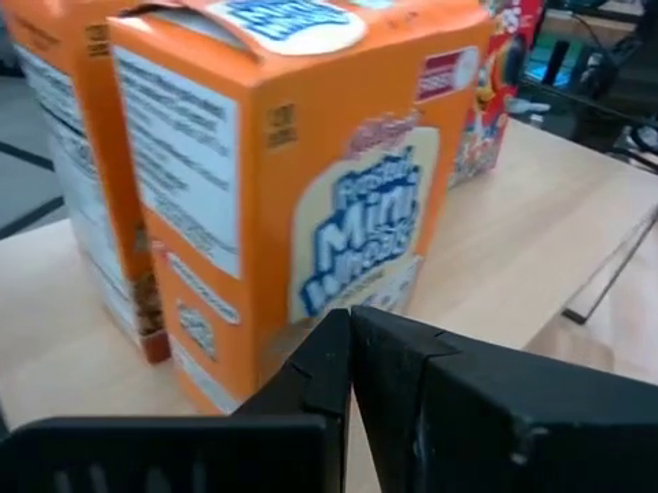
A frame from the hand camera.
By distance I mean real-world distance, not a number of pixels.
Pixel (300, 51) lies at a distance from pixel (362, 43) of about 1.6 centimetres.
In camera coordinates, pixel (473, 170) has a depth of 30.0 centimetres.
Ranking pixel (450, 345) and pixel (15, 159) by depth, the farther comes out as pixel (15, 159).
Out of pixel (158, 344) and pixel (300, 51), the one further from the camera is pixel (158, 344).
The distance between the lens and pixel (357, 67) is 8.6 centimetres.
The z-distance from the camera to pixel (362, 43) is 8.6 centimetres.
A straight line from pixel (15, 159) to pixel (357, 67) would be 254.0 centimetres long.
